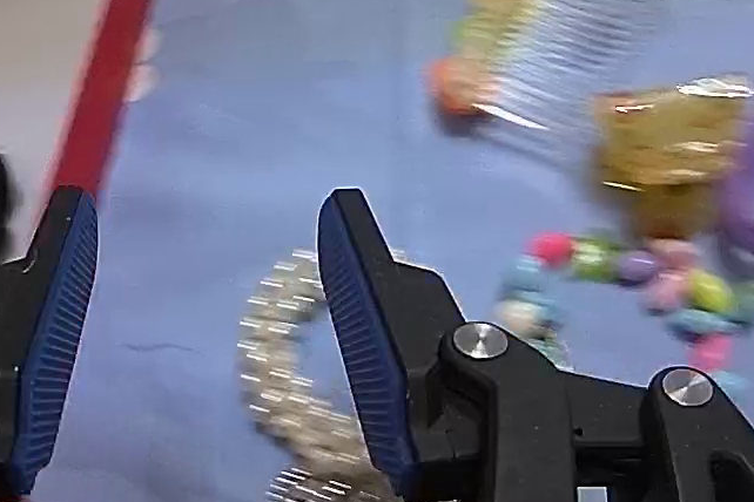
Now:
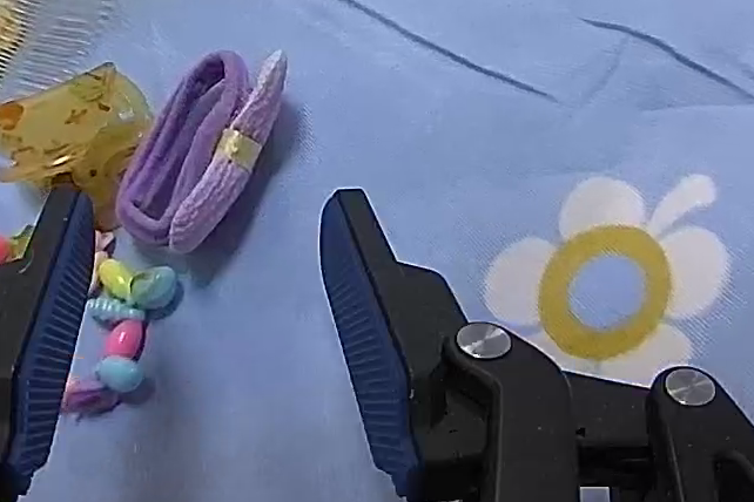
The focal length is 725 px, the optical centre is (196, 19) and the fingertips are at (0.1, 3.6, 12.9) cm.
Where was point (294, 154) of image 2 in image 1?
out of view
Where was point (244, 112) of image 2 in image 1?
out of view
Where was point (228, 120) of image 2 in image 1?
out of view
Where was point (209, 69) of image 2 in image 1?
out of view
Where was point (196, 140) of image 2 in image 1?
out of view
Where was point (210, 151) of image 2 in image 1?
out of view
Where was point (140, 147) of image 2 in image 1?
[737, 160]
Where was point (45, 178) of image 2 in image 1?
[660, 182]
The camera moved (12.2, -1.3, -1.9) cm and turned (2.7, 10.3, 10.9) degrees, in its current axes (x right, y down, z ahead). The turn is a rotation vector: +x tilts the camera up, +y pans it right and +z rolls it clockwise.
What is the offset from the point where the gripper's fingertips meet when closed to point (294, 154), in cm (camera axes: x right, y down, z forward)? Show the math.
Match in image 1: out of view, so can't triangulate
Depth ≈ 16.1 cm
Right of the camera = (x - centre x) * depth / focal length = (294 - 196) * 16.1 / 725 = 2.2 cm
Down from the camera = (y - centre y) * depth / focal length = (154 - 19) * 16.1 / 725 = 3.0 cm
From the fingertips = (right, down, depth) - fingertips = (2.2, 3.0, 16.1) - (0.1, 3.6, 12.9) = (2.1, -0.6, 3.2) cm
Would the fingertips close on that exact spot? no
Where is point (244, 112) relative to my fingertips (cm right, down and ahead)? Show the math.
Match in image 1: out of view, so can't triangulate
Depth ≈ 15.6 cm
Right of the camera = (x - centre x) * depth / focal length = (244 - 196) * 15.6 / 725 = 1.0 cm
Down from the camera = (y - centre y) * depth / focal length = (112 - 19) * 15.6 / 725 = 2.0 cm
From the fingertips = (right, down, depth) - fingertips = (1.0, 2.0, 15.6) - (0.1, 3.6, 12.9) = (0.9, -1.6, 2.7) cm
Would the fingertips close on that exact spot? no
